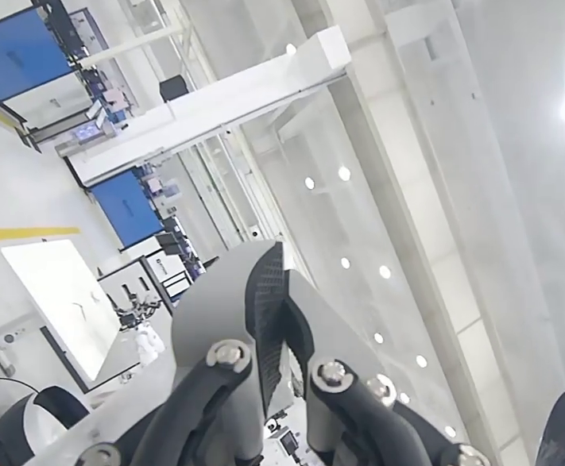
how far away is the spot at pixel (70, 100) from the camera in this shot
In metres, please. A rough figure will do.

5.3 metres

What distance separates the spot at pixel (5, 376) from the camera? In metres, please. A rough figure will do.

2.0 metres

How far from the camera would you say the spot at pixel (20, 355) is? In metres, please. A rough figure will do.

2.3 metres

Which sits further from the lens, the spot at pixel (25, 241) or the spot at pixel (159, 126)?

the spot at pixel (159, 126)

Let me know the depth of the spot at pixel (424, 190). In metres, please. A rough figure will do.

8.4 metres

